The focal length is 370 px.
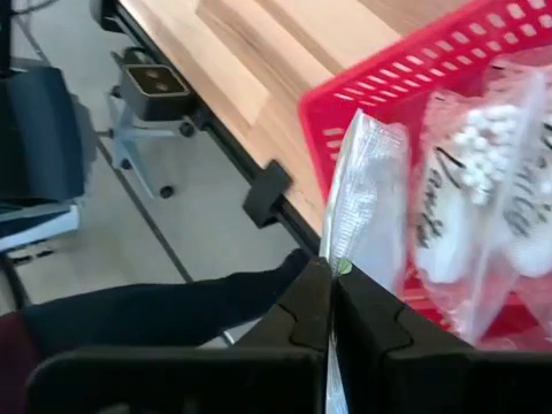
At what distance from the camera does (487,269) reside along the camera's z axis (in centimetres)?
13.2

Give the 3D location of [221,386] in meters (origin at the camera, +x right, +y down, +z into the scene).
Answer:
(-0.005, 0.017, 0.036)

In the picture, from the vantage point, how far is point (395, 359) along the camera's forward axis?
0.055m

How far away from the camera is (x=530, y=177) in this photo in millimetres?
118

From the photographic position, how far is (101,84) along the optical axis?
7.225 ft

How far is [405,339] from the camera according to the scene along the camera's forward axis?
2.35 inches

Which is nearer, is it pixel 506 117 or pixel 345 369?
pixel 345 369

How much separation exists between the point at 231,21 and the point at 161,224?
1.858 metres

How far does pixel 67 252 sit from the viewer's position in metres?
3.144

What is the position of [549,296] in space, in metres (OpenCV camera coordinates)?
(0.096, 0.031, 0.124)

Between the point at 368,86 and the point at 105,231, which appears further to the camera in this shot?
the point at 105,231

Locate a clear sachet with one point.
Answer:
[363,196]

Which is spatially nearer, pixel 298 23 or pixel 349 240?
pixel 349 240

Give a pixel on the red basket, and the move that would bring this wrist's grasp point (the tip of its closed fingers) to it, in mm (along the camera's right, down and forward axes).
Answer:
(386, 81), offset (39, -82, 76)

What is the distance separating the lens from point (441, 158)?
5.43 inches

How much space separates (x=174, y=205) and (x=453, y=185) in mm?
1884

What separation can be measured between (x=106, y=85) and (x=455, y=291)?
2390 millimetres

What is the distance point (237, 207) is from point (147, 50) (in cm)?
122.7

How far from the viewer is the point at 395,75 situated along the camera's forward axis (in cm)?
18.0
